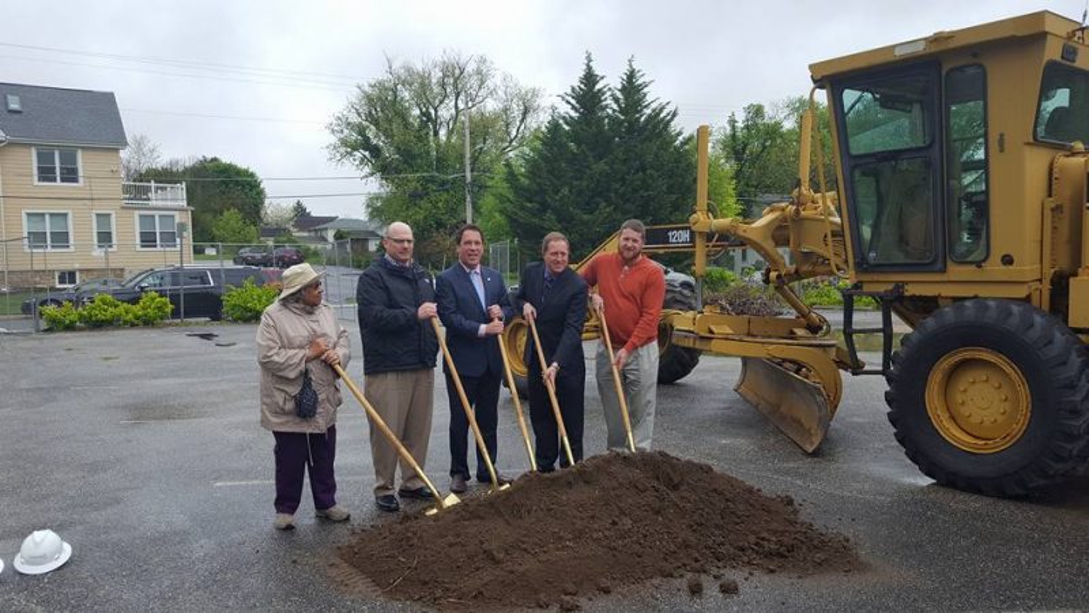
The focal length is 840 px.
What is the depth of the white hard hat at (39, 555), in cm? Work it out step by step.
Endpoints: (15, 554), (72, 553)
Actual span ~ 29.6 cm
Apparent span = sqrt((72 - 15)**2 + (554 - 553)**2) = 57 px
Depth = focal length * actual span / apparent span = 840 * 29.6 / 57 = 436.2 cm
